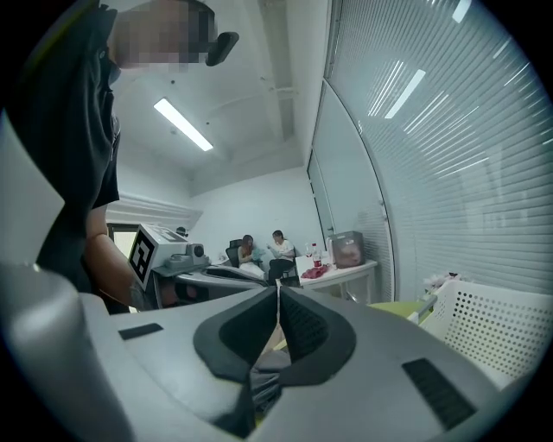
**Find the distance between the spot at pixel (379, 211) and the camera. Answer in a sentence.**
From where the picture was taken, the spot at pixel (379, 211) is about 0.72 m away.

**What depth does the camera see the spot at pixel (305, 113) at? Answer in a sentence.**
The depth at the spot at pixel (305, 113) is 1.55 m.

**Determine the additional camera distance of the spot at pixel (222, 178) over the desk @ (338, 275). Answer in a sentence. If something is missing from the image, reply missing.**
Compared with the desk @ (338, 275), the spot at pixel (222, 178) is farther from the lens by 2.20 m.

